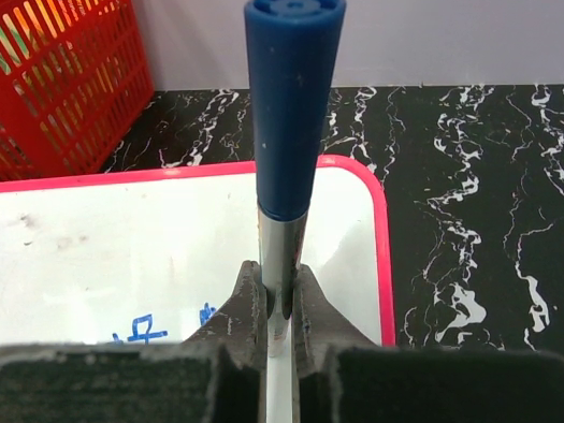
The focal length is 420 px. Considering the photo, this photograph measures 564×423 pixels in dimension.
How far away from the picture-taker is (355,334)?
8.6cm

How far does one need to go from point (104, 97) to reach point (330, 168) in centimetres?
45.2

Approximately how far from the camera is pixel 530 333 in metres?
0.311

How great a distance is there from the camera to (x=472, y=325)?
32.4 cm

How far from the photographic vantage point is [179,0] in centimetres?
58.6

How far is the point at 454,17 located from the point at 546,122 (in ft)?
0.551

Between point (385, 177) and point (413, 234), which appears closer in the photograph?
point (413, 234)

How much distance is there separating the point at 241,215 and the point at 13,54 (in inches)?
13.40

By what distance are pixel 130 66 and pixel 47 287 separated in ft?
1.508

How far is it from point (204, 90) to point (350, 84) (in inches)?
9.13

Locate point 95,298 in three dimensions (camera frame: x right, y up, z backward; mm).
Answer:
(-98, -46, -220)

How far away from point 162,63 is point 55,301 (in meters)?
0.528

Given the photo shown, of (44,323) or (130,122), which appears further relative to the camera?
(130,122)

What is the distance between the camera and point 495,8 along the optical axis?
19.54 inches

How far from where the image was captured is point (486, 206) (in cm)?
40.8

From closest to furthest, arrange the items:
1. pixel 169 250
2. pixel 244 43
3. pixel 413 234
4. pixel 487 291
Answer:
pixel 169 250 < pixel 487 291 < pixel 413 234 < pixel 244 43

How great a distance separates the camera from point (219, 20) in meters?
0.593

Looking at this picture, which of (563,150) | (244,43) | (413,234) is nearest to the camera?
(413,234)

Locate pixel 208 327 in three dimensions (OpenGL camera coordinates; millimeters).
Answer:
(-16, -25, -90)

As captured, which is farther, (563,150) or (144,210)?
(563,150)

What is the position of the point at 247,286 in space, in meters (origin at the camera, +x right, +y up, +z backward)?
(-0.010, -0.022, -0.122)

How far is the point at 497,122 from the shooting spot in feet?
1.636

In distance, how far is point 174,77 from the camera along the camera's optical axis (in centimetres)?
67.8
